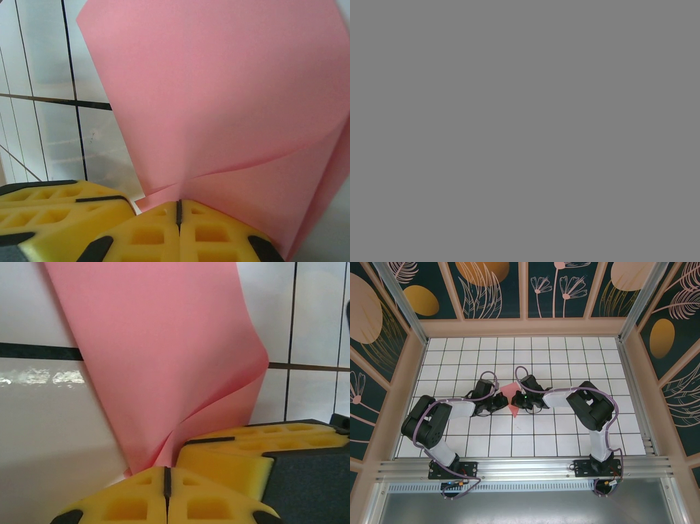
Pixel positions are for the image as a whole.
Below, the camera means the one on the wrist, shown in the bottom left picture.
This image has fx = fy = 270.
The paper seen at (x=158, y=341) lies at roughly 105 mm from the camera.
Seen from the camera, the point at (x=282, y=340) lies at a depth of 173 mm.
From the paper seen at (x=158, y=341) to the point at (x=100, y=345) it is 25 mm.
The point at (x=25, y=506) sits 78 mm from the camera.
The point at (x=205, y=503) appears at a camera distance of 72 mm.
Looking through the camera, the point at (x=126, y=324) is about 94 mm away.
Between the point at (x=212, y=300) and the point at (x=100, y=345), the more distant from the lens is the point at (x=212, y=300).
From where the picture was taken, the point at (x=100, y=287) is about 86 mm away.
